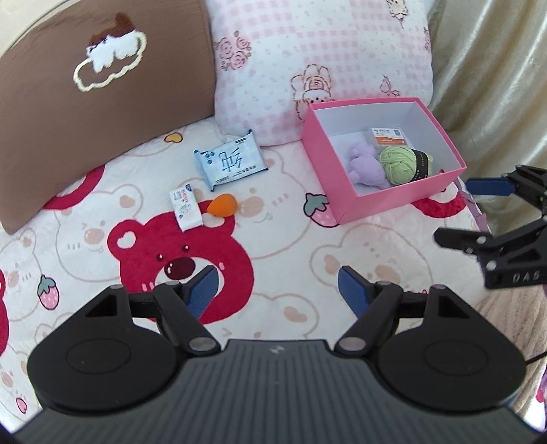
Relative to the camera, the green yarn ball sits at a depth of 43 centimetres.
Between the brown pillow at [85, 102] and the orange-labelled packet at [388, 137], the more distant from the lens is the orange-labelled packet.
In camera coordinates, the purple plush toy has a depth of 47 centimetres.
